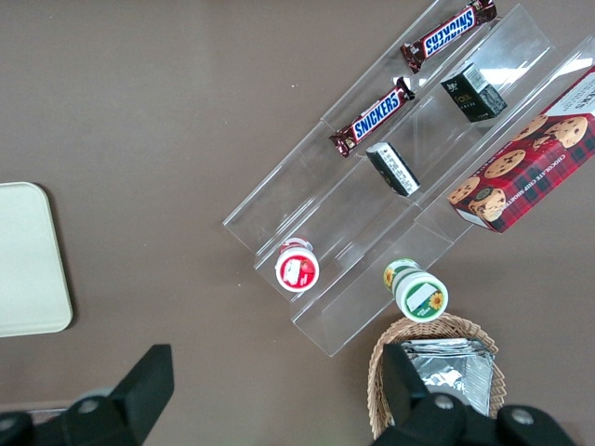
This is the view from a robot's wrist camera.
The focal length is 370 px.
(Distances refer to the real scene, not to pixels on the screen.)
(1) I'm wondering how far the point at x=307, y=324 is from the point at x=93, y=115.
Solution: 46.7 cm
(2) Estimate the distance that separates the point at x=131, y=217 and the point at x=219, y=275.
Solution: 17.0 cm
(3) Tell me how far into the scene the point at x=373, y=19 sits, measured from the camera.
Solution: 56.3 cm
